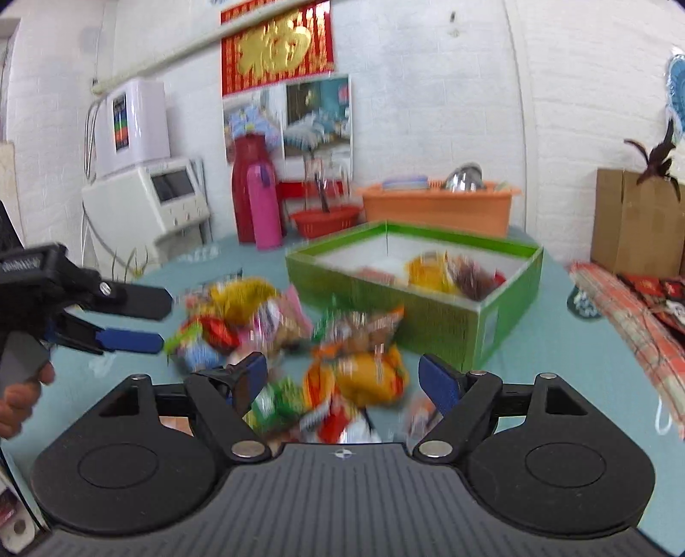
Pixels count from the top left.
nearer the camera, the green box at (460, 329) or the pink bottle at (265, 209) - The green box.
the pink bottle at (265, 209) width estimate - 6.4 centimeters.
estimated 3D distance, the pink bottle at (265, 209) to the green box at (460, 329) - 55.3 centimeters.
